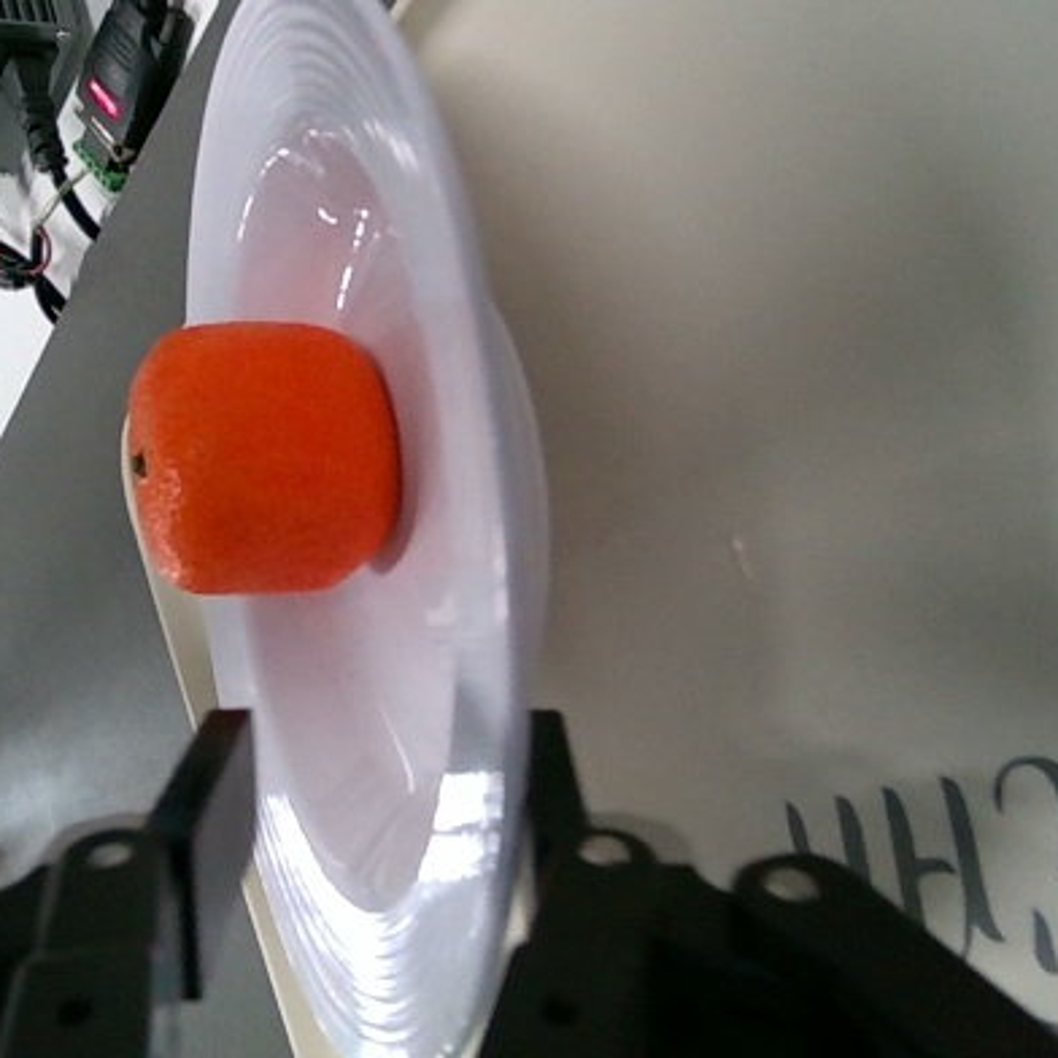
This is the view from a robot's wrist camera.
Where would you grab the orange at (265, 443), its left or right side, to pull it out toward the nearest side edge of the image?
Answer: left
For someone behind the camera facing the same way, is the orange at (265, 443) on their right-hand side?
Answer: no
